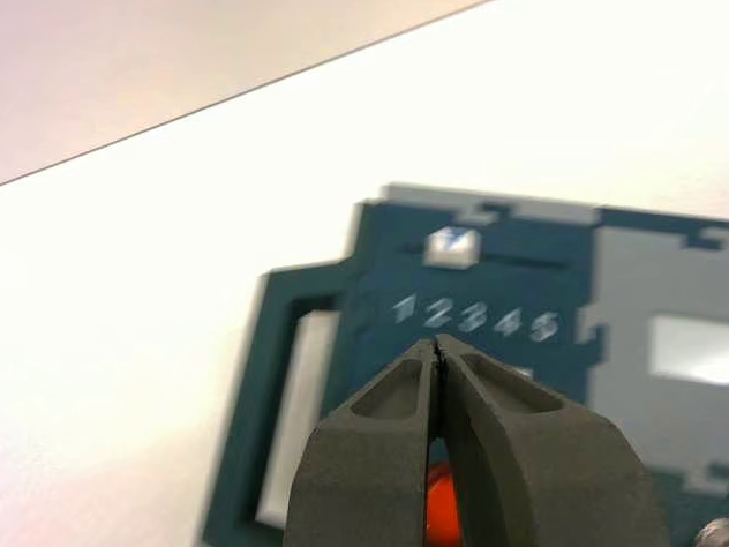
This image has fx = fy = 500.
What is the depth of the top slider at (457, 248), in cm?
22.7
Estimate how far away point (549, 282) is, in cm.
21.8
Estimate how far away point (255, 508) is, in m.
0.204
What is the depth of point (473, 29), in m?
0.385
